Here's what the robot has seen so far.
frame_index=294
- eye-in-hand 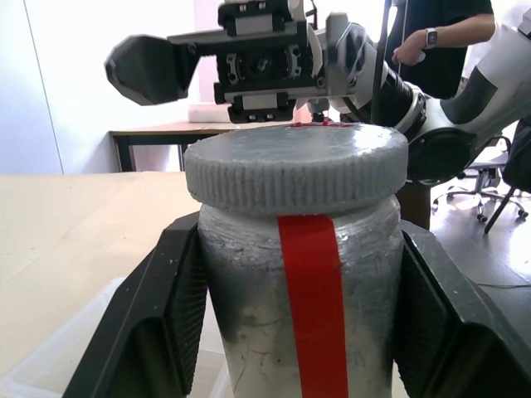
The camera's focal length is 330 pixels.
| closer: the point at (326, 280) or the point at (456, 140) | The point at (326, 280). |
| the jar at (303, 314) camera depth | 6.5 centimeters. |
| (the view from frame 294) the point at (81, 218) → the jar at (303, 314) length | 51.1 centimeters. |
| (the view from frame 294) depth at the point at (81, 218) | 49.0 centimeters. |
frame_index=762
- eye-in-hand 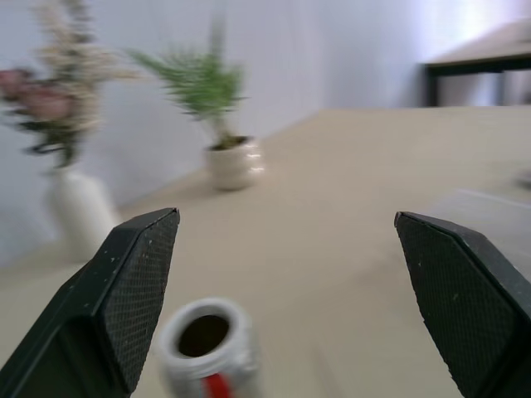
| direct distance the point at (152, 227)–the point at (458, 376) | 7.8 centimeters. |
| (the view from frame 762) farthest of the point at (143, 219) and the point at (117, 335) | The point at (143, 219). |
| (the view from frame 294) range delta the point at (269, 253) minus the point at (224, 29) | -9.6 centimeters. |
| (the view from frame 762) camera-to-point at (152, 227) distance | 8.1 centimeters. |
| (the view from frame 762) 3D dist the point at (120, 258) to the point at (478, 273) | 7.4 centimeters. |
